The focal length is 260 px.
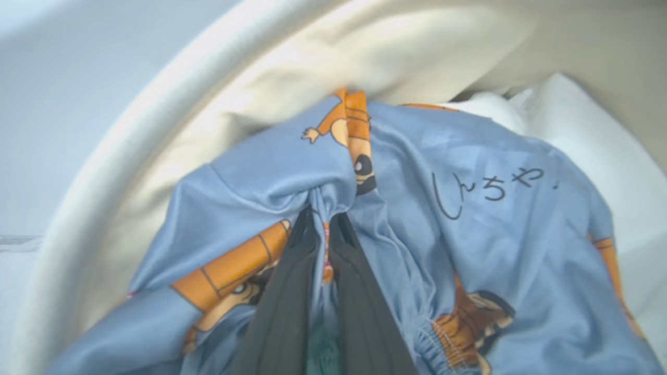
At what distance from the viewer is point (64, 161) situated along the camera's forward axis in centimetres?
13.5
